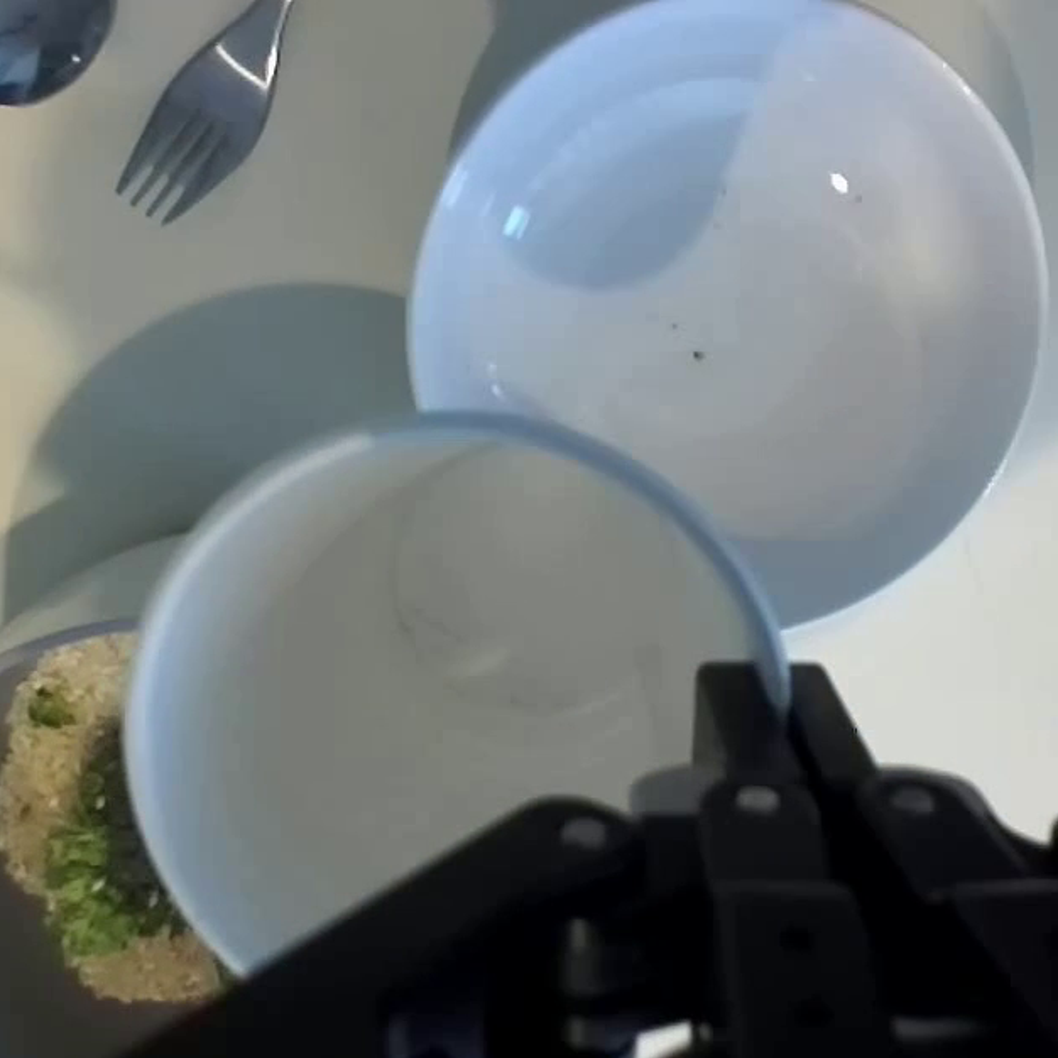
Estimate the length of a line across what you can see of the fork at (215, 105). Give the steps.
Real size ≈ 3.0 cm
Opposite edges: (173, 80), (261, 133)
Size in the image = √((261 − 173)² + (133 − 80)²) = 103 px
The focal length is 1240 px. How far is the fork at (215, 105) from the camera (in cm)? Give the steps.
Distance = focal length × real size / size in the image = 1240 × 3.0 / 103 = 36.1 cm
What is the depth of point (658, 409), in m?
0.394
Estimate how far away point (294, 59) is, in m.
0.368
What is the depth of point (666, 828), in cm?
13.0
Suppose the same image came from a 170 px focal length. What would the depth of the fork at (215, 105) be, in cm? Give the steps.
Distance = focal length × real size / size in the image = 170 × 3.0 / 103 = 5.0 cm
